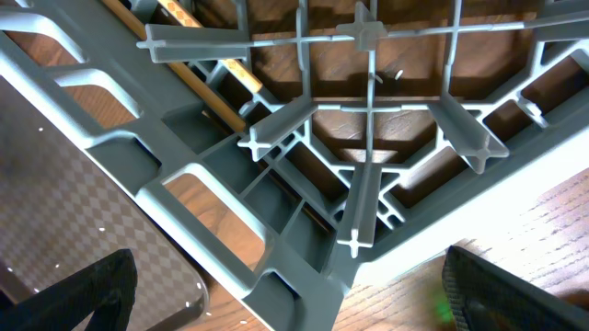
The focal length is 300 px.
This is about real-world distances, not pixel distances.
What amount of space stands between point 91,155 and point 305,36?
119mm

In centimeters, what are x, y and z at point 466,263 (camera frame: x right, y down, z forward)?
(4.5, 2.6, 7.7)

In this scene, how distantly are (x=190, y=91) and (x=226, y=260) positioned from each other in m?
0.113

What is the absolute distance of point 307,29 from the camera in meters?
0.167

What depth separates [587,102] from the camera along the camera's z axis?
0.457 ft

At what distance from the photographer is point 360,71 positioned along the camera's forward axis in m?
0.180

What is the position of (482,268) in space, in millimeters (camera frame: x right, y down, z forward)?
(46, 25, 72)

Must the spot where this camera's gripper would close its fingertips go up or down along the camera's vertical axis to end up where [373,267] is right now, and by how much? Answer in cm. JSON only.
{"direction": "down", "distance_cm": 3.1}

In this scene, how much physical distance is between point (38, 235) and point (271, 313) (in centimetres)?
34.8

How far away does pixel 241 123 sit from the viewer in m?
0.190

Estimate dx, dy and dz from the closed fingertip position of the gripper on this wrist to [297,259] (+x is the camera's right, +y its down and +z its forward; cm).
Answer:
(0.3, 1.6, 6.5)

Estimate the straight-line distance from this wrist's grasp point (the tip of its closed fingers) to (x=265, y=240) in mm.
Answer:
68

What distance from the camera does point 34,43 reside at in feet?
0.811

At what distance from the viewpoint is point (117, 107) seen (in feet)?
0.806

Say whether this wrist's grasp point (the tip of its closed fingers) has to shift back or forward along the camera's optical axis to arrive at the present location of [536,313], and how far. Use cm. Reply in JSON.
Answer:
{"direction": "back", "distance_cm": 3.8}

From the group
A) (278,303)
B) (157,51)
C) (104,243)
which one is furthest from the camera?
(104,243)

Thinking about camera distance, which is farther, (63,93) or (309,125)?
(309,125)

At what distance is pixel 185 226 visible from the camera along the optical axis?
0.129 m

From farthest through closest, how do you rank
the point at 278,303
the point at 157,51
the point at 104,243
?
the point at 104,243 > the point at 278,303 > the point at 157,51

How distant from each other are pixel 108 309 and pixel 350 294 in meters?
0.208

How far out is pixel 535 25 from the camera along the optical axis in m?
0.131

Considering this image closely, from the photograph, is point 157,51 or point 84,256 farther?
point 84,256

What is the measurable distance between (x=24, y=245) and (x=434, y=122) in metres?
0.461

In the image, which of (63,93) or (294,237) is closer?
(63,93)

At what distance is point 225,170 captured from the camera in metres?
0.176

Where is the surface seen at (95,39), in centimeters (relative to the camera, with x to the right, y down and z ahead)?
(-11.0, -7.0, 16.6)

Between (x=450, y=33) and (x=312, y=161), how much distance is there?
4.28 inches
